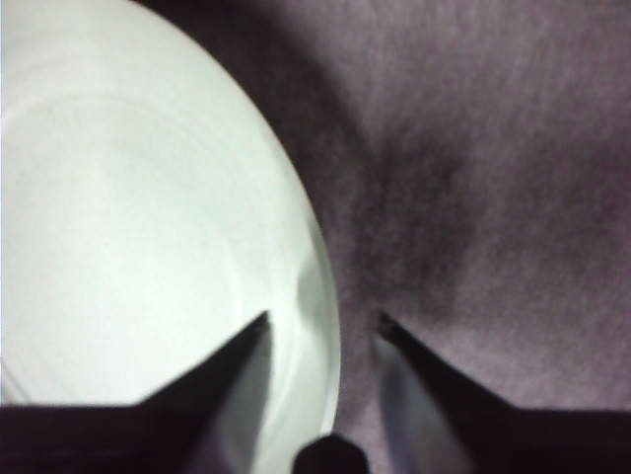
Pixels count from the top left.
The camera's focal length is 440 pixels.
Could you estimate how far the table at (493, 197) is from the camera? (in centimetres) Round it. around 12 cm
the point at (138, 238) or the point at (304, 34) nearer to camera the point at (304, 34)
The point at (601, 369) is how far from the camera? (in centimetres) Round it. around 12 cm
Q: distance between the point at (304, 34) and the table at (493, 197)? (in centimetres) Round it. around 7 cm
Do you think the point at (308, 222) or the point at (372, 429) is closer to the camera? the point at (308, 222)
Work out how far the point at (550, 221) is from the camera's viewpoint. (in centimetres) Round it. around 12 cm
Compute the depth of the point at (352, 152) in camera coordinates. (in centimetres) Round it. around 13 cm
